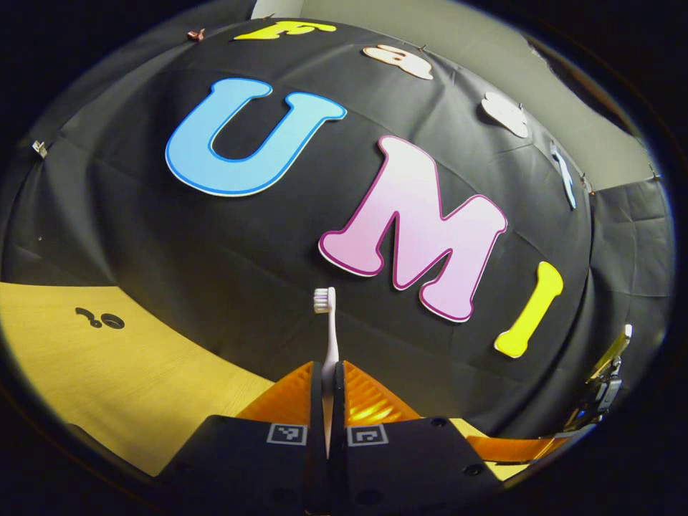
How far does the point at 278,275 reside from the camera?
376 millimetres

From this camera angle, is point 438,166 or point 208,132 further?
point 438,166

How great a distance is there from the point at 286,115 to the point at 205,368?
561mm

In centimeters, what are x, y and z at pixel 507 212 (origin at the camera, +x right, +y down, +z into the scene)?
(39.5, -12.6, 44.3)

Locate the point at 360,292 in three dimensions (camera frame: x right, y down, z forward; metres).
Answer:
(0.030, 0.069, 0.396)

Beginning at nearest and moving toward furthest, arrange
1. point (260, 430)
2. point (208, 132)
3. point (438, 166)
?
point (260, 430) → point (208, 132) → point (438, 166)

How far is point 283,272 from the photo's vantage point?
376 mm

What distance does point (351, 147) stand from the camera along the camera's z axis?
372mm

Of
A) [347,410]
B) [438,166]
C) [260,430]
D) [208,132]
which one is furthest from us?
[438,166]

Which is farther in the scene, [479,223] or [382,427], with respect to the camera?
[479,223]

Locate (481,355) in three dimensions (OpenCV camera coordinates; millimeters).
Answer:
(331, 256, 427)

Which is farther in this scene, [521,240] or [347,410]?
[521,240]

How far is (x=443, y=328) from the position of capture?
42.4cm

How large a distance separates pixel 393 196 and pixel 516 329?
18.65 inches

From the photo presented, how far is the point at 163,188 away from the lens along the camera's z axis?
12.68 inches

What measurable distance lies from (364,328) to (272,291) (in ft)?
0.60

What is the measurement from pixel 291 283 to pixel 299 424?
32.4 centimetres

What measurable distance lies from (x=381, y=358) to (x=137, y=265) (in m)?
0.56

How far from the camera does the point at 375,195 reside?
0.39 metres

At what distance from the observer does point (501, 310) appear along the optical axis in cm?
41.5

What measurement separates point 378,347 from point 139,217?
0.57 meters

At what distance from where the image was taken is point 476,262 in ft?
1.39

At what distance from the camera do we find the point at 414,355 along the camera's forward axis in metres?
0.42
